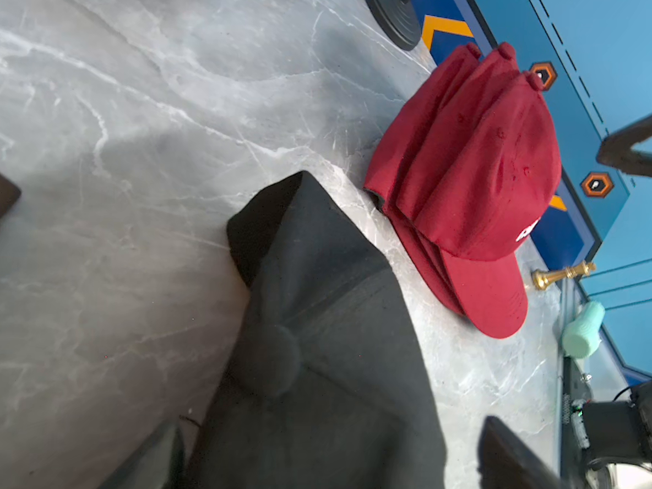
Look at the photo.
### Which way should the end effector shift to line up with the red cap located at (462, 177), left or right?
Right.

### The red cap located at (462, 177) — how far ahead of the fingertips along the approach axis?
Approx. 21.6 centimetres.

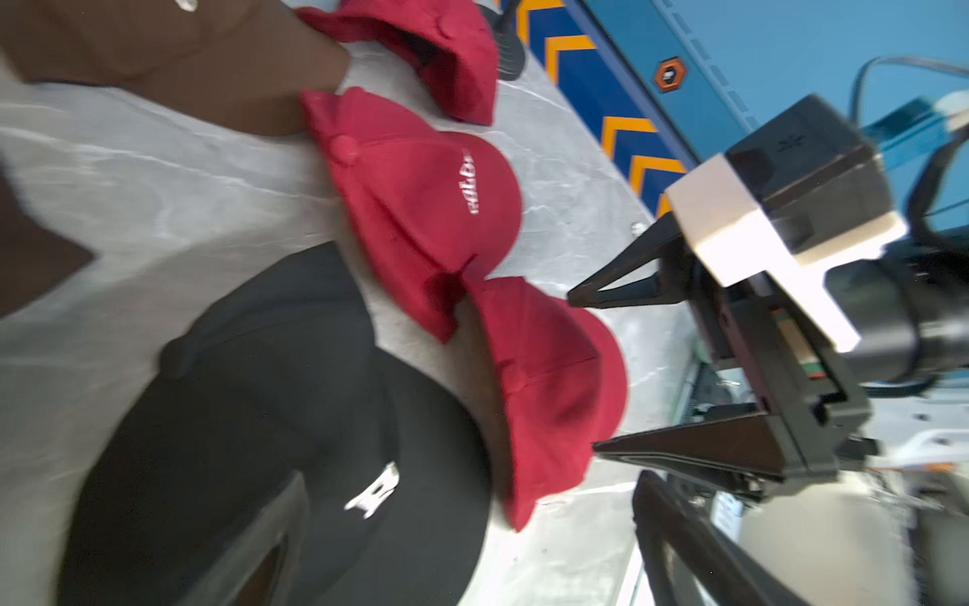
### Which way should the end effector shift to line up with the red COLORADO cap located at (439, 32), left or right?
Left.

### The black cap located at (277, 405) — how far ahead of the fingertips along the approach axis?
Approx. 4.6 centimetres.

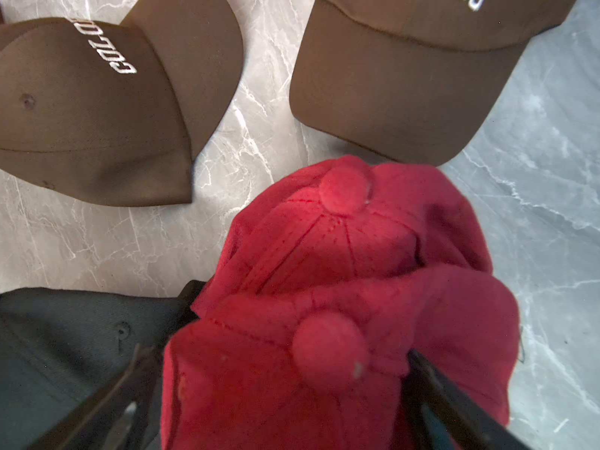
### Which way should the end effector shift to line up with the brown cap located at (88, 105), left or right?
Left.

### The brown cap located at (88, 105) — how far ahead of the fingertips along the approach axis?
Approx. 12.4 centimetres.

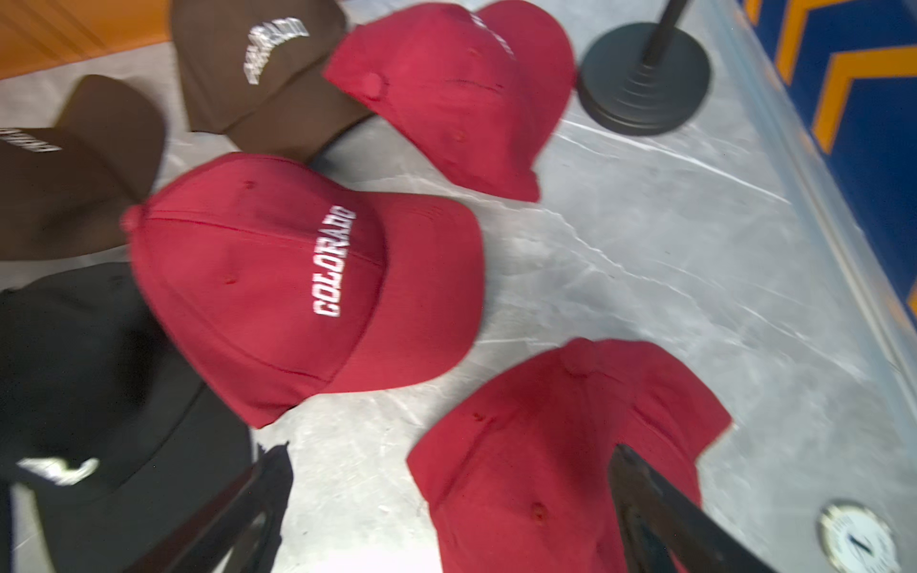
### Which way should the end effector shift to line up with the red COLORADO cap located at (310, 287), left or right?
Left.

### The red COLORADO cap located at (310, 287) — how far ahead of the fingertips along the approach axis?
Approx. 12.7 centimetres.

